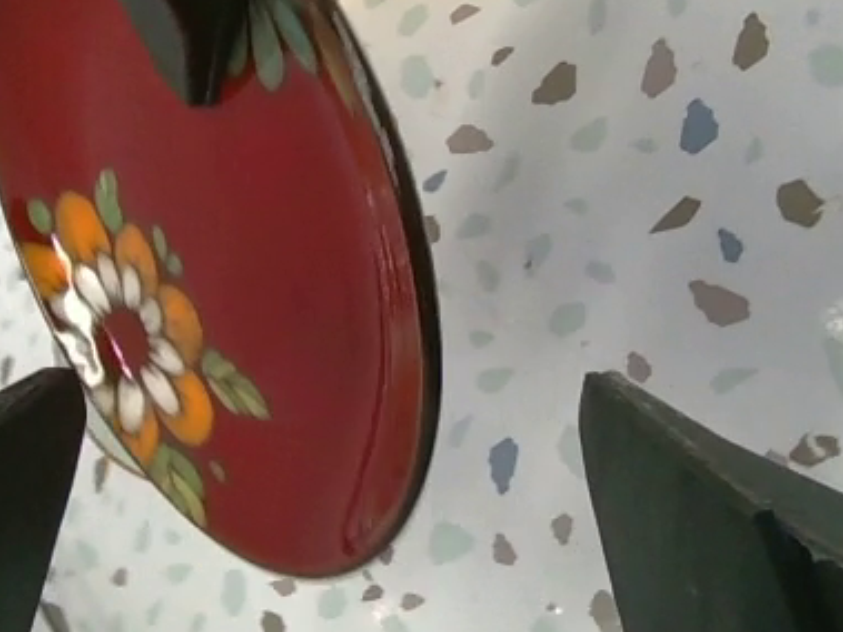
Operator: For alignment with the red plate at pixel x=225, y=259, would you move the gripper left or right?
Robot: Left
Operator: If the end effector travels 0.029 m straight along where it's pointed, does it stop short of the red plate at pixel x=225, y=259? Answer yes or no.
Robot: Yes
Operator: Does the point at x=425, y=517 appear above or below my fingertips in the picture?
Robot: Below
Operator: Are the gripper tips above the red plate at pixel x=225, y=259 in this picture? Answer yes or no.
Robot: No
